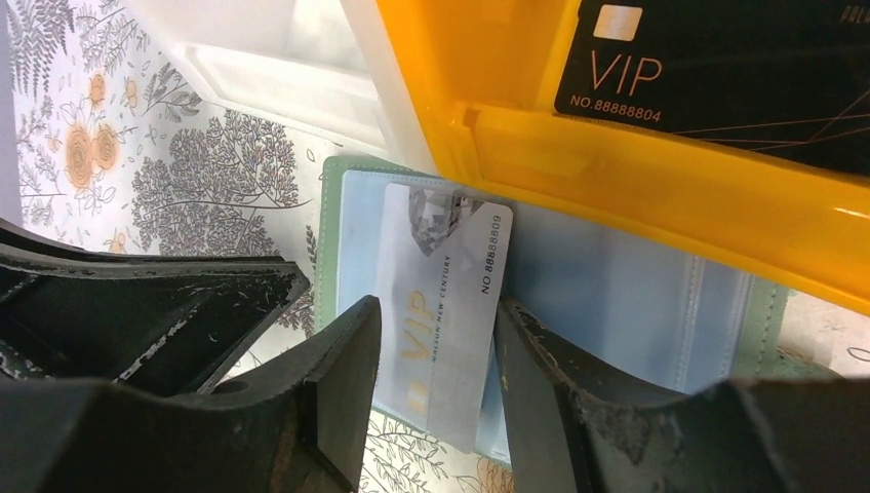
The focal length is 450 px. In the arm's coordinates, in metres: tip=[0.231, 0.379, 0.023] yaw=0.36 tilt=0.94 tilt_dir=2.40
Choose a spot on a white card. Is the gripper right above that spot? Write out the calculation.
White card: pixel (445, 230)
Spot straight below the gripper: (446, 302)
Offset right in the picture: about 0.000 m
Offset up in the picture: about 0.025 m
Picture right, in the arm's axes = (cos(yaw), sin(yaw)) = (cos(0.36), sin(0.36)) = (0.936, 0.352)
Picture up, in the arm's axes = (-sin(yaw), cos(yaw)) = (-0.352, 0.936)
Move = offset right * picture right + offset up * picture up = 0.000 * (0.936, 0.352) + 0.025 * (-0.352, 0.936) = (-0.009, 0.023) m
New position = tip + move = (0.231, 0.379) + (-0.009, 0.023) = (0.222, 0.402) m
Distance to move = sqrt((-0.009)^2 + 0.023^2) = 0.025 m
Lined up (within 0.02 m)? 0.025 >= 0.02, so no
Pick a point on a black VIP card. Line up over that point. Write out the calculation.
Black VIP card: pixel (733, 72)
Spot straight below the gripper: (446, 302)
Offset right in the picture: about 0.081 m
Offset up in the picture: about 0.066 m
Picture right, in the arm's axes = (cos(yaw), sin(yaw)) = (cos(0.36), sin(0.36)) = (0.936, 0.352)
Picture up, in the arm's axes = (-sin(yaw), cos(yaw)) = (-0.352, 0.936)
Move = offset right * picture right + offset up * picture up = 0.081 * (0.936, 0.352) + 0.066 * (-0.352, 0.936) = (0.053, 0.090) m
New position = tip + move = (0.231, 0.379) + (0.053, 0.090) = (0.284, 0.469) m
Distance to move = sqrt(0.053^2 + 0.090^2) = 0.104 m
Lined up before the move (within 0.02 m)? 0.104 >= 0.02, so no
